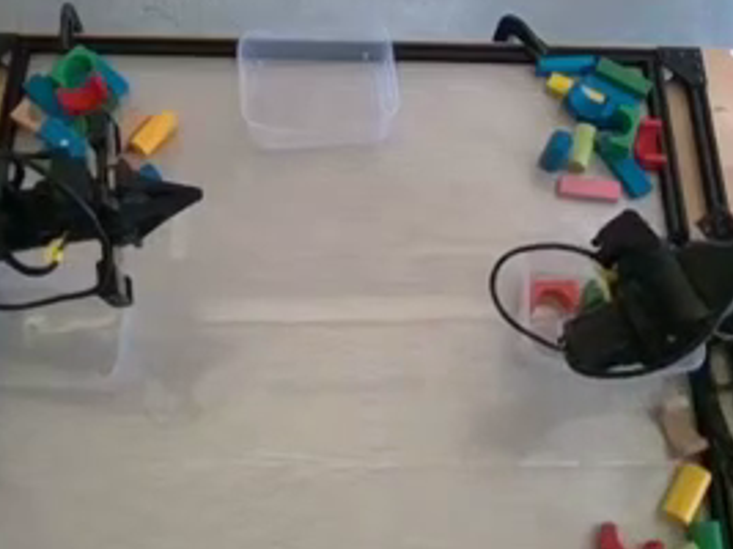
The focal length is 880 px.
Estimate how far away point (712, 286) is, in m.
0.701
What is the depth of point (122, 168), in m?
0.790
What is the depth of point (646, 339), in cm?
75.6
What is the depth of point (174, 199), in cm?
79.9
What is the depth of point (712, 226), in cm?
85.5
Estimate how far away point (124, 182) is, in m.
0.788
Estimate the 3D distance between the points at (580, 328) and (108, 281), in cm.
42.7
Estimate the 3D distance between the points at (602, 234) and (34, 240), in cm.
54.6
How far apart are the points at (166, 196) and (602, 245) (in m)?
0.431
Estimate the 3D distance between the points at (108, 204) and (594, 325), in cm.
45.6
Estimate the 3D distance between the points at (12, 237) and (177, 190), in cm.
15.2
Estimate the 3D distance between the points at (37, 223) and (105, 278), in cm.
8.4
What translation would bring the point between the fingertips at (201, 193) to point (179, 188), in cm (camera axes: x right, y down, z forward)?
-1.9, -0.5, -0.6
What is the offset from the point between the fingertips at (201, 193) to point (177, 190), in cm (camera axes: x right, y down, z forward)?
-2.2, -0.3, -0.8
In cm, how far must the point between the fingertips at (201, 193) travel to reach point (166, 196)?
3.4
